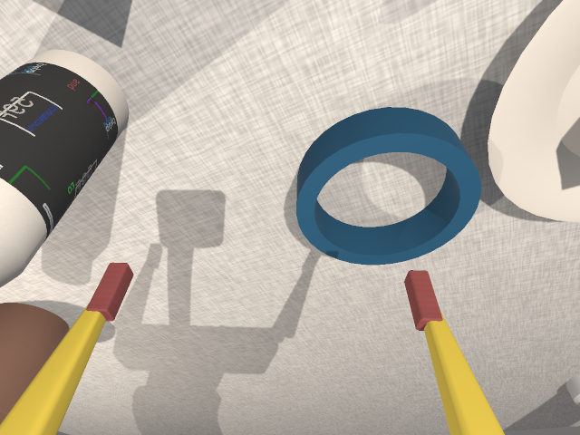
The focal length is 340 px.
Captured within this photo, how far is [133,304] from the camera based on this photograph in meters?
0.310

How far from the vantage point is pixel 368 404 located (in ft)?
1.604

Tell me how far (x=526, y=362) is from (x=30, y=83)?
1.567ft

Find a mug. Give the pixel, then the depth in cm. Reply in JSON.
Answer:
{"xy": [24, 348], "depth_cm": 29.6}

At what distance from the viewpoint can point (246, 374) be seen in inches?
16.60

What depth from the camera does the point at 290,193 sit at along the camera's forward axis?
20.9 centimetres

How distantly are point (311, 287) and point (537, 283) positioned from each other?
17.7 cm

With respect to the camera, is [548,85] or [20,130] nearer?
[20,130]

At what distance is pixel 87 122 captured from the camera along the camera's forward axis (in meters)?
0.139

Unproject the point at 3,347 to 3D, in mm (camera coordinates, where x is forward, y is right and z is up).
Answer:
(287, -242, -109)

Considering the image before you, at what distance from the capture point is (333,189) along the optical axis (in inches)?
8.09

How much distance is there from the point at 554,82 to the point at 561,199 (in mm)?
74

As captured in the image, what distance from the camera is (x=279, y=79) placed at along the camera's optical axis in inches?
6.25

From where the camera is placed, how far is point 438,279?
267mm

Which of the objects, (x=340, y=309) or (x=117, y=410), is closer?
(x=340, y=309)

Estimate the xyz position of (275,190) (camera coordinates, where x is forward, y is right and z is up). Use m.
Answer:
(0.207, -0.009, 0.016)

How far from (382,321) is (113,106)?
0.275 meters
